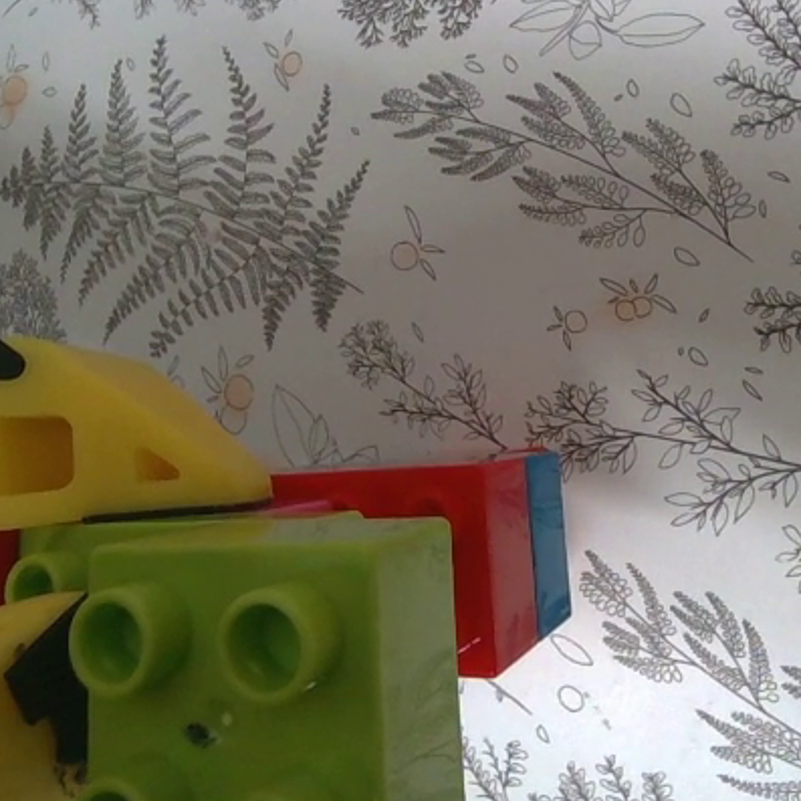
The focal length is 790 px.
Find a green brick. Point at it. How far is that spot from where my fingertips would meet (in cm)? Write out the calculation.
Where the fingertips would meet: at (504, 626), depth: about 9.3 cm
Green brick: at (267, 660), depth: about 7.5 cm
Forward = object depth - fingertip depth = 7.5 - 9.3 = -1.8 cm
Right of the fingertips: about -2.3 cm
Down from the fingertips: about -0.3 cm
Total distance = sqrt(forward^2 + right^2 + down^2) = sqrt((-1.8)^2 + (-2.3)^2 + (-0.3)^2) = 2.9 cm
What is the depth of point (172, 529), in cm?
9.3
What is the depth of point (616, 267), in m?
0.192
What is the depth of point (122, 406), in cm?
10.9
